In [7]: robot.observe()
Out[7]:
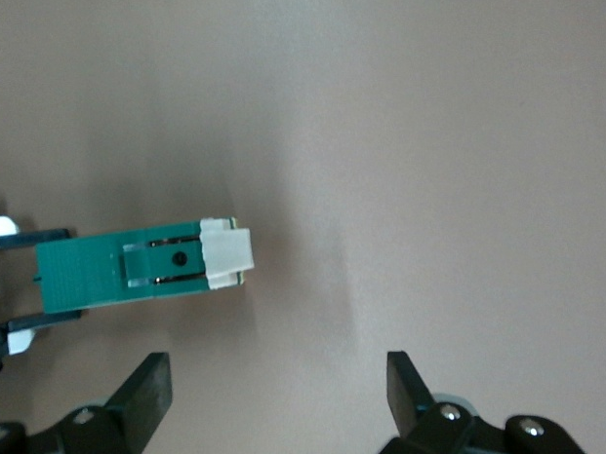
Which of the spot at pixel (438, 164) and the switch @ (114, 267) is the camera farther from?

spot at pixel (438, 164)

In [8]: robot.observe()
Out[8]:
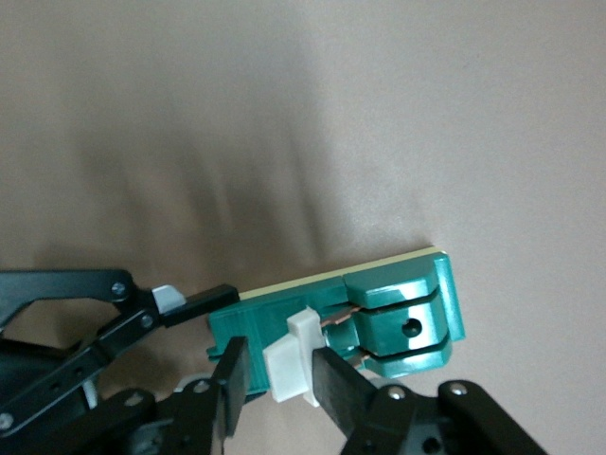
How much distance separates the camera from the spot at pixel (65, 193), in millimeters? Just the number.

198

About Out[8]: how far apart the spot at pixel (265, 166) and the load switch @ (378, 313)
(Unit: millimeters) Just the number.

95

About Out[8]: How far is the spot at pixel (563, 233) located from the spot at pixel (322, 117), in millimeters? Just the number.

144

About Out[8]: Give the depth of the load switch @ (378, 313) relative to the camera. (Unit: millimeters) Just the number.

156

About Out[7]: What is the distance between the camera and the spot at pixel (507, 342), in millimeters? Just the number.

270

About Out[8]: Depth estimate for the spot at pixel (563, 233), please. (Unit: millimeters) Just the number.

196

